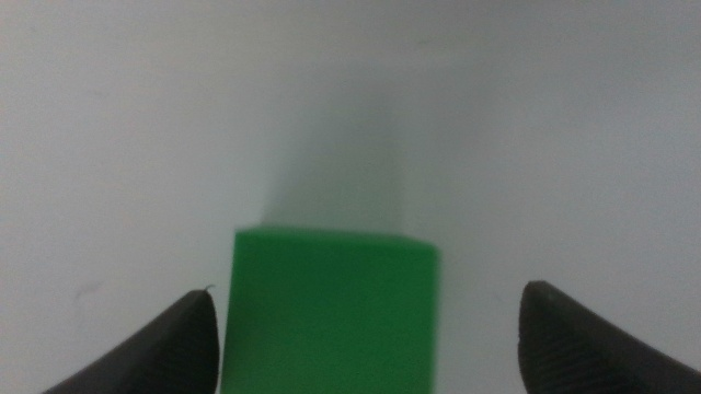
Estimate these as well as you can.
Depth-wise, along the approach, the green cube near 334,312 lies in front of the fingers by 0.014 m.
